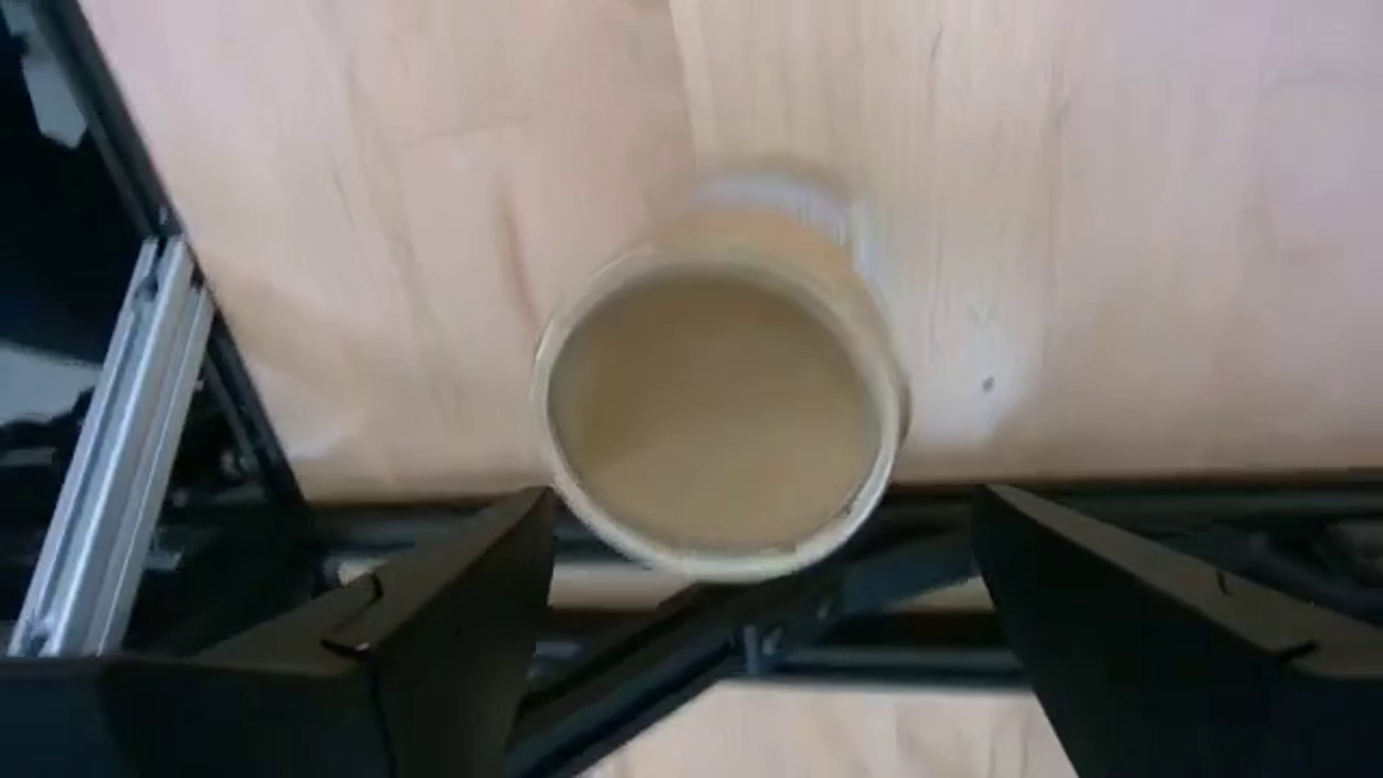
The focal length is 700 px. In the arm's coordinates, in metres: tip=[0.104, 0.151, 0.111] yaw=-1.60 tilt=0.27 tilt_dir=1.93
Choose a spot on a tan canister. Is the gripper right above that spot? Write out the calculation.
Tan canister: pixel (720, 422)
Going straight down, the gripper lands at: (764, 504)
Gap right in the image ~ -0.007 m
Gap up in the image ~ 0.013 m
Image right, in the arm's axes = (cos(yaw), sin(yaw)) = (cos(-1.60), sin(-1.60)) = (-0.029, -1.000)
Image up, in the arm's axes = (-sin(yaw), cos(yaw)) = (1.000, -0.029)
Move = gap right * image right + gap up * image up = -0.007 * (-0.029, -1.000) + 0.013 * (1.000, -0.029) = (0.013, 0.007) m
New position = tip + move = (0.104, 0.151) + (0.013, 0.007) = (0.117, 0.158) m
Length of the move = sqrt(0.013**2 + 0.007**2) = 0.015 m
Lined up (within 0.02 m)? 0.015 < 0.02, so yes
